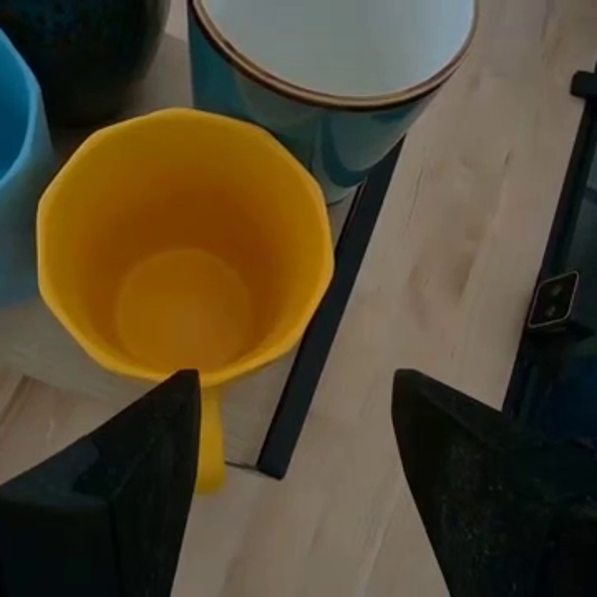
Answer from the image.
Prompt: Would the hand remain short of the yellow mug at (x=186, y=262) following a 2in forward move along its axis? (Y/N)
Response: Y

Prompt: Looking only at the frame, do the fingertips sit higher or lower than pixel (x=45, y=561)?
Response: The fingertips are higher in the frame.

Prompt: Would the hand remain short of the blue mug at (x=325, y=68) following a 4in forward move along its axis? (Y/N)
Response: N

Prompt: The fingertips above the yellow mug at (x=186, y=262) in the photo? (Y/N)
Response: N.

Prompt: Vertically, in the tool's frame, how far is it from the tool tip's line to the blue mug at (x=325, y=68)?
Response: Just 2.6in up.

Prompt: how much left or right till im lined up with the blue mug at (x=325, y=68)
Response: Looks like 0.4in to the right.

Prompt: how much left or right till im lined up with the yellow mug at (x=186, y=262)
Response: Should be 1.6in to the left.

